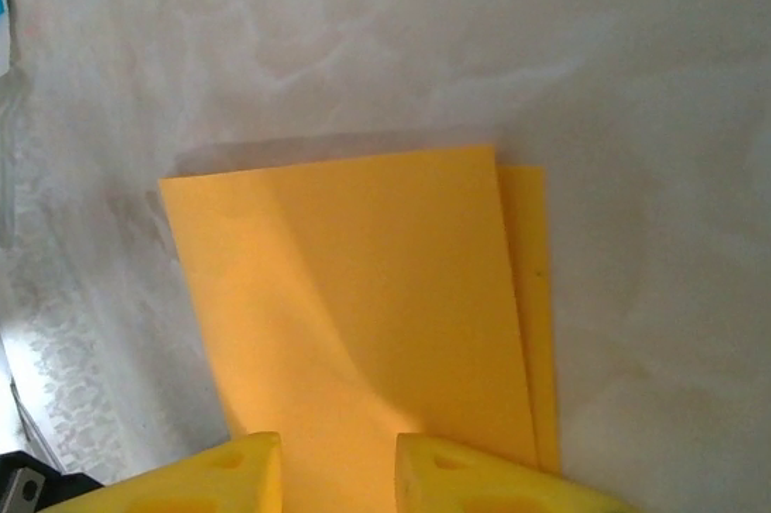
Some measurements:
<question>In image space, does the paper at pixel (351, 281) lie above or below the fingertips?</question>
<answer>above</answer>
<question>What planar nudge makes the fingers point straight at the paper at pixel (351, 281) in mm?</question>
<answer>2 to the right and 26 up</answer>
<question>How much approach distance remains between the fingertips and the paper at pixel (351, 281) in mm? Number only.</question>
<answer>16</answer>
